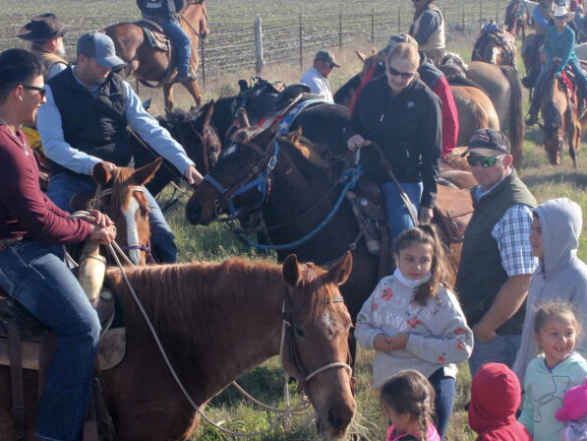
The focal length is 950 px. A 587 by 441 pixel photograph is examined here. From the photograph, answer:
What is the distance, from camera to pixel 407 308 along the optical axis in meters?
4.59

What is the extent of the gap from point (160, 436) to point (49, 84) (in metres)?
2.73

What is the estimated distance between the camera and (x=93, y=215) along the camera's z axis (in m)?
4.38

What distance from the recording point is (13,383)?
411cm

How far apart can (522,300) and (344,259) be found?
138 cm

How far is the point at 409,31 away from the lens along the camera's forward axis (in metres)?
13.3

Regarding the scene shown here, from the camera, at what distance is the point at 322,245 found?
6748 mm

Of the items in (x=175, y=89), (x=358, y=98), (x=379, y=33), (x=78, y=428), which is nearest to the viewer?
(x=78, y=428)

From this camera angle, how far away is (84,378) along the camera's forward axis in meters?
4.02

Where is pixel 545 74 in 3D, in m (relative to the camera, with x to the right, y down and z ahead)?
(3.82, -2.22, 14.67)

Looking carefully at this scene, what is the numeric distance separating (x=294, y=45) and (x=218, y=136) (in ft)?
56.6

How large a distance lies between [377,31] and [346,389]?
31.4 m

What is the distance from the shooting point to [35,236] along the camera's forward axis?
159 inches

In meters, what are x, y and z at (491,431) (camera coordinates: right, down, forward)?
(0.79, 0.85, 3.84)

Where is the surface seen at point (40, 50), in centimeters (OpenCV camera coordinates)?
(-196, -131, 729)

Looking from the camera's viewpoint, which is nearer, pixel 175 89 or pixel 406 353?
pixel 406 353

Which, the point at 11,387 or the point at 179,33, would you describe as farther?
the point at 179,33

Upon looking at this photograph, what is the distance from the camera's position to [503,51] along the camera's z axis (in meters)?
18.9

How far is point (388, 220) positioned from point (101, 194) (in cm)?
198

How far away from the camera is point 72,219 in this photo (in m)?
4.22

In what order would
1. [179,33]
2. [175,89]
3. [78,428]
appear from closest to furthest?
[78,428]
[179,33]
[175,89]

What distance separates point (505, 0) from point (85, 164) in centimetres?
5685

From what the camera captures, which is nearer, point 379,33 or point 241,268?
point 241,268
